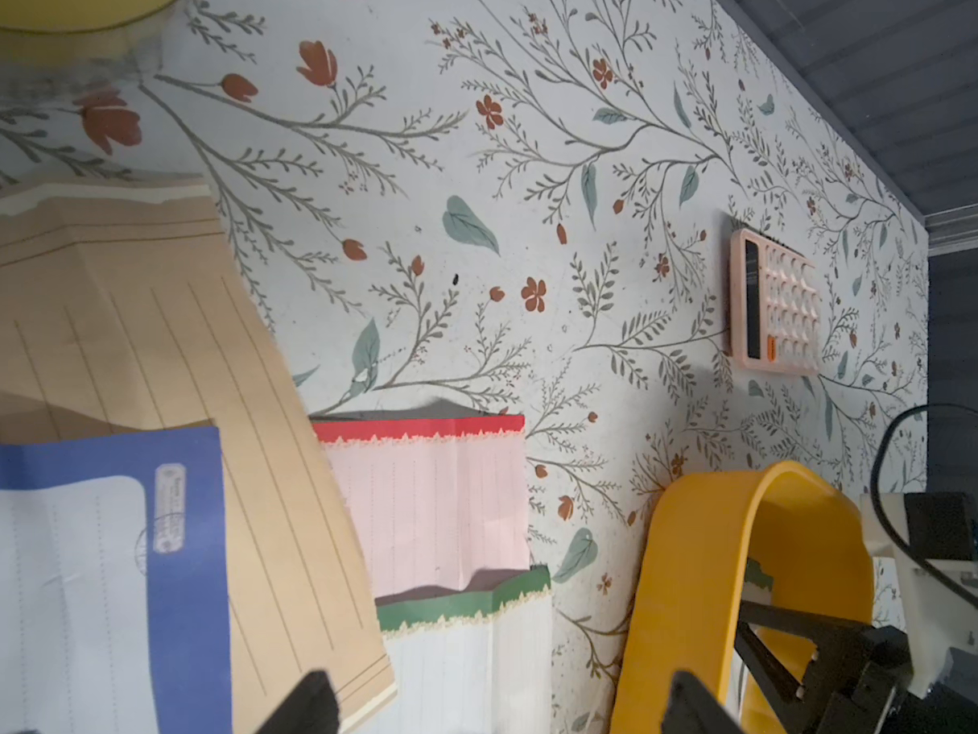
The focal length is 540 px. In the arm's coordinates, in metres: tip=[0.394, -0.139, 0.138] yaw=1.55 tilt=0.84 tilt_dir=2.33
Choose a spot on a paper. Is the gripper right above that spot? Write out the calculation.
Paper: pixel (43, 313)
Going straight down, the gripper lands at: (292, 578)
Offset right in the picture ≈ -0.068 m
Offset up in the picture ≈ 0.074 m
Picture right, in the arm's axes = (cos(yaw), sin(yaw)) = (cos(1.55), sin(1.55)) = (0.021, 1.000)
Picture up, in the arm's axes = (-sin(yaw), cos(yaw)) = (-1.000, 0.021)
Move = offset right × picture right + offset up × picture up = -0.068 × (0.021, 1.000) + 0.074 × (-1.000, 0.021) = (-0.075, -0.066) m
Target = tip + move = (0.394, -0.139) + (-0.075, -0.066) = (0.319, -0.205) m
Distance to move = √((-0.075)² + (-0.066)²) = 0.100 m
Lined up (within 0.02 m)? 0.100 ≥ 0.02, so no
